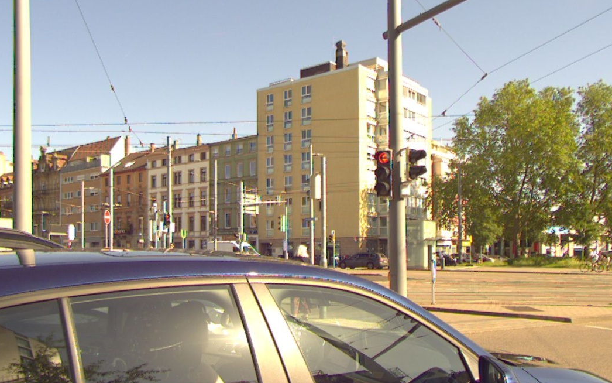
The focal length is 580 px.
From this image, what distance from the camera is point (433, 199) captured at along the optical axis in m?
67.5

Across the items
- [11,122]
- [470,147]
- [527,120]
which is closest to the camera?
[11,122]

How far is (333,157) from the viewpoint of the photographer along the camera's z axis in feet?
234

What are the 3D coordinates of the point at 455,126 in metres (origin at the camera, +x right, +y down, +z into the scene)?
(18.03, -7.51, 74.34)

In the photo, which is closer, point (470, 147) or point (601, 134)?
point (601, 134)

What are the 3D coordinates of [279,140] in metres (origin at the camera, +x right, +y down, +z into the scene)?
(-3.62, -6.41, 76.39)

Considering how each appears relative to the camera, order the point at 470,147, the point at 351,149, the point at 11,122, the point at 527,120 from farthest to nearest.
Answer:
the point at 470,147 > the point at 351,149 > the point at 527,120 > the point at 11,122

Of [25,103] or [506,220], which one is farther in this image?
[506,220]

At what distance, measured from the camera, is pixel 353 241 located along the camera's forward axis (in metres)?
69.2

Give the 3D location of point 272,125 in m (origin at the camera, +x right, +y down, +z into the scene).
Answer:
(-4.56, -8.34, 77.28)

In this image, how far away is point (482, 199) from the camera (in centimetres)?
6852

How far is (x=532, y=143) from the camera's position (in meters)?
62.3

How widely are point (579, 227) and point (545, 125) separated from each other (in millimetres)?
10235

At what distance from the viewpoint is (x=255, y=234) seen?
77.8 metres

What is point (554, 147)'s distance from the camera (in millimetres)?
63174

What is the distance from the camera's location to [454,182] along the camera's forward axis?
70915mm

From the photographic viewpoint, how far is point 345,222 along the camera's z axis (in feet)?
229

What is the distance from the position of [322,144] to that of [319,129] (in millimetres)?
1842

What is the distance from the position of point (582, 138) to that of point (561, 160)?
404cm

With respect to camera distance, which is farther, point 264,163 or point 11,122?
point 264,163

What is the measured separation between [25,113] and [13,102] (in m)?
0.23

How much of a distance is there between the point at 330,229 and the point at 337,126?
1201 cm

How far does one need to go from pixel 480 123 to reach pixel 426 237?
21.8 m
